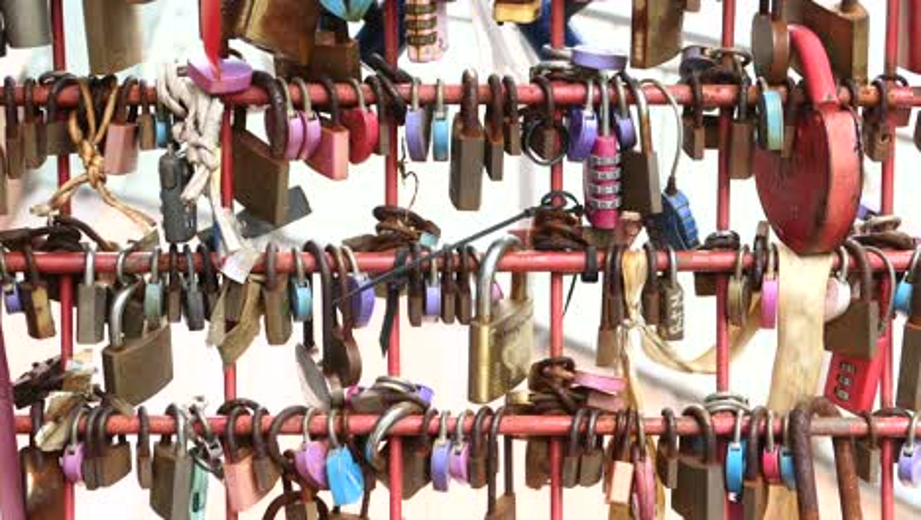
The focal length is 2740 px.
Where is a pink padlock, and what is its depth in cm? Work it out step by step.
Position in the image: (331, 140)
Endpoints: (331, 79), (333, 180)
Size in pixels = √((333 − 331)² + (180 − 79)²) = 101 px
Real size ≈ 5.6 cm
Depth = focal length × real size ÷ size in pixels = 2740 × 5.6 ÷ 101 = 151.9 cm
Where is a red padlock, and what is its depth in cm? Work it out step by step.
Position in the image: (813, 162)
Endpoints: (809, 253), (819, 40)
Size in pixels = √((819 − 809)² + (253 − 40)²) = 213 px
Real size ≈ 11.7 cm
Depth = focal length × real size ÷ size in pixels = 2740 × 11.7 ÷ 213 = 150.5 cm
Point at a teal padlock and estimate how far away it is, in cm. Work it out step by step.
Position in the image: (300, 290)
Endpoints: (296, 249), (302, 320)
Size in pixels = √((302 − 296)² + (320 − 249)²) = 71 px
Real size ≈ 4.0 cm
Depth = focal length × real size ÷ size in pixels = 2740 × 4.0 ÷ 71 = 154.4 cm
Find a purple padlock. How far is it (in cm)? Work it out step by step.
Position in the image: (311, 455)
Endpoints: (307, 410), (315, 487)
Size in pixels = √((315 − 307)² + (487 − 410)²) = 77 px
Real size ≈ 4.3 cm
Depth = focal length × real size ÷ size in pixels = 2740 × 4.3 ÷ 77 = 153.0 cm
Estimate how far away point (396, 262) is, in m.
1.54
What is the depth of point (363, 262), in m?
1.54
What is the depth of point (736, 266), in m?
1.55
